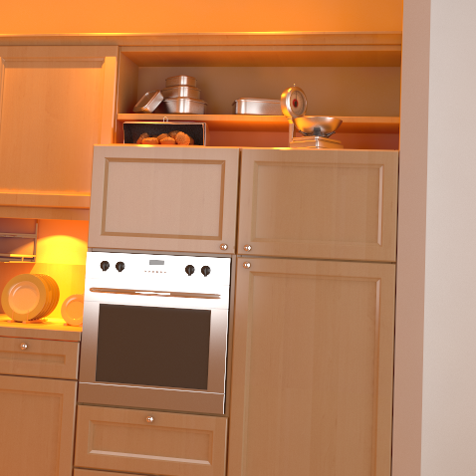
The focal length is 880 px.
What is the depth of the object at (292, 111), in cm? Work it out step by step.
Edges: (294, 84), (290, 142)
Physical size ≈ 23.5 cm
Size in the image = √((294 − 290)² + (142 − 84)²) = 58 px
Distance = focal length × physical size / size in the image = 880 × 23.5 / 58 = 356.6 cm
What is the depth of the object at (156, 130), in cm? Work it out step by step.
Edges: (123, 133), (207, 133)
Physical size ≈ 35.0 cm
Size in the image = 207 − 123 = 84 px
Distance = focal length × physical size / size in the image = 880 × 35.0 / 84 = 366.7 cm
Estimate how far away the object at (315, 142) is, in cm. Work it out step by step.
Edges: (290, 142), (341, 142)
Physical size ≈ 20.3 cm
Size in the image = 341 − 290 = 51 px
Distance = focal length × physical size / size in the image = 880 × 20.3 / 51 = 350.3 cm
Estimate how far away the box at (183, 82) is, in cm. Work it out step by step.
Edges: (165, 81), (196, 81)
Physical size ≈ 14.0 cm
Size in the image = 196 − 165 = 31 px
Distance = focal length × physical size / size in the image = 880 × 14.0 / 31 = 397.4 cm
